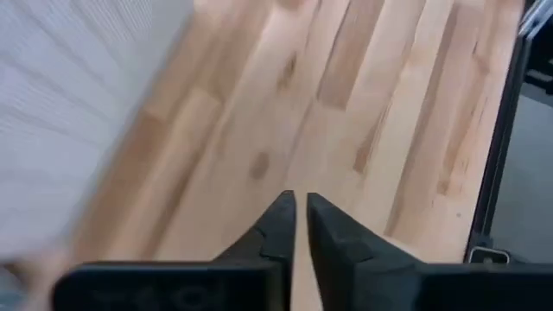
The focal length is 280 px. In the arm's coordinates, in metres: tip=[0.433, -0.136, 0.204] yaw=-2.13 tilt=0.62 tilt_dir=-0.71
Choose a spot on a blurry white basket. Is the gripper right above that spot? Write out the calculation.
Blurry white basket: pixel (60, 95)
Spot straight below the gripper: (269, 223)
Offset right in the image ≈ -0.156 m
Offset up in the image ≈ 0.083 m
Image right, in the arm's axes = (cos(yaw), sin(yaw)) = (cos(-2.13), sin(-2.13)) = (-0.531, -0.848)
Image up, in the arm's axes = (-sin(yaw), cos(yaw)) = (0.848, -0.531)
Move = offset right × image right + offset up × image up = -0.156 × (-0.531, -0.848) + 0.083 × (0.848, -0.531) = (0.153, 0.088) m
Target = tip + move = (0.433, -0.136) + (0.153, 0.088) = (0.586, -0.048) m
Distance to move = √(0.153² + 0.088²) = 0.177 m
Lined up (within 0.02 m)? 0.177 ≥ 0.02, so no
